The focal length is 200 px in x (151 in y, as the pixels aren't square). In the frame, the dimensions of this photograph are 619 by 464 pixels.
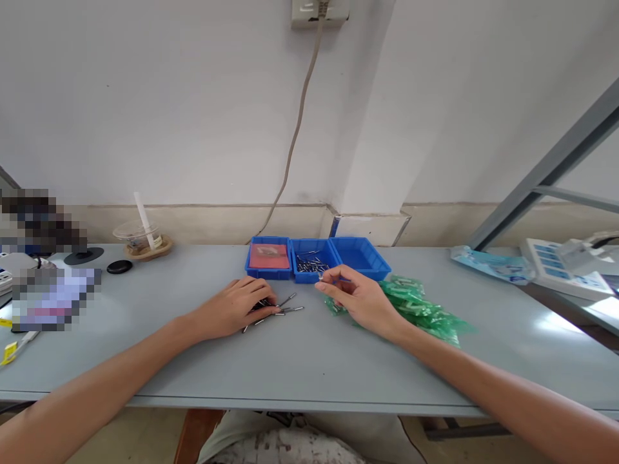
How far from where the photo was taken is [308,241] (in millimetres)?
539

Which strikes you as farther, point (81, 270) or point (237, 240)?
point (237, 240)

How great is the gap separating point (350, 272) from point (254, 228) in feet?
1.235

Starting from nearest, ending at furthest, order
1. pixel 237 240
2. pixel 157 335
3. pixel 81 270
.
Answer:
pixel 157 335 < pixel 81 270 < pixel 237 240

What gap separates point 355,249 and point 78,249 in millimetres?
730

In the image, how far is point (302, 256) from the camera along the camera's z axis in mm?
524

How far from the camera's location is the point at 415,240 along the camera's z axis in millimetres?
737

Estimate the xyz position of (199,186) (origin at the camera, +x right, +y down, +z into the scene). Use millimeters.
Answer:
(-304, -168, 514)

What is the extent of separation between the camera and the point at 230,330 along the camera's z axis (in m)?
0.298

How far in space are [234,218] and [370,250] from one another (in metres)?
0.389

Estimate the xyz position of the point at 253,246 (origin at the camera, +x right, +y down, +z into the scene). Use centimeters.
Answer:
(-13.6, 4.8, 47.3)

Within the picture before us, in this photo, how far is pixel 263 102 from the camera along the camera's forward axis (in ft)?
1.329

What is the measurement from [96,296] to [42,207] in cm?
29.9

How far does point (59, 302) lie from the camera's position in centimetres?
31.9

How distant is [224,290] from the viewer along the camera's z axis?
0.340 metres

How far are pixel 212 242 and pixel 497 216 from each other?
2.515ft

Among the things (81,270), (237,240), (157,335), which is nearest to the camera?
(157,335)

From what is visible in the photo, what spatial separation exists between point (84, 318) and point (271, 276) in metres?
0.421

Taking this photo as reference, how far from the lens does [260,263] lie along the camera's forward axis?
413 mm

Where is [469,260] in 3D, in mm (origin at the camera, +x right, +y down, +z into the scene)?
(366, 88, 565)

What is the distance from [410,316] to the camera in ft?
1.310
